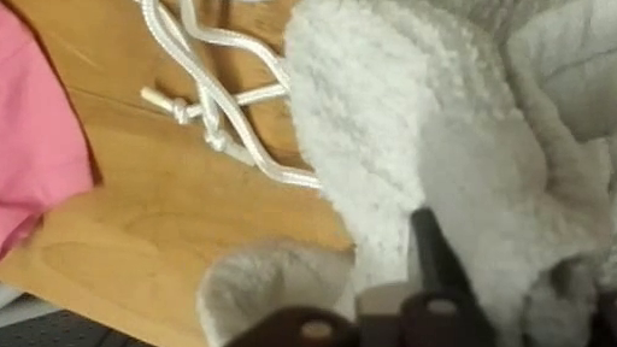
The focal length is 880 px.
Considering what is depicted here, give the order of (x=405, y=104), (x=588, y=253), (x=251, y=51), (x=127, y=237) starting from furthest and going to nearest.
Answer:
(x=127, y=237)
(x=251, y=51)
(x=405, y=104)
(x=588, y=253)

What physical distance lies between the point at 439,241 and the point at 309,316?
0.121 feet

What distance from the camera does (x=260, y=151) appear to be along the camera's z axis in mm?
409

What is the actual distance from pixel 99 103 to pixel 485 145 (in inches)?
12.81

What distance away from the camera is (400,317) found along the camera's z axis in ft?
0.411

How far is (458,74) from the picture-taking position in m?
0.166

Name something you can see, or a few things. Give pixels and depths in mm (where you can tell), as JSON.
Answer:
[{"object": "bunched white towel", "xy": [452, 109], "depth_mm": 163}, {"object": "thin white cord", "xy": [209, 98]}]

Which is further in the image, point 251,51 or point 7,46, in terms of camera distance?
point 7,46

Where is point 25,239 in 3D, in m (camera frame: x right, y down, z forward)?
(-0.166, 0.038, 0.523)

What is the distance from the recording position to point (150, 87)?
1.410 feet

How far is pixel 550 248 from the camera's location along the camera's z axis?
139mm

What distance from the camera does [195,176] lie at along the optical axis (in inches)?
17.35

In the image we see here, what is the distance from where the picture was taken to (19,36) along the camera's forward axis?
447 mm

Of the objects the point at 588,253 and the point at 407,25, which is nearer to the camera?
the point at 588,253

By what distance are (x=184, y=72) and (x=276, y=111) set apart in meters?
0.050

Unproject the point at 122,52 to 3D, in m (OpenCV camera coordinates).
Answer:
(-0.090, -0.059, 0.429)

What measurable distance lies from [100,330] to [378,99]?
3.477ft

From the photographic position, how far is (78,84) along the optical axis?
0.451m
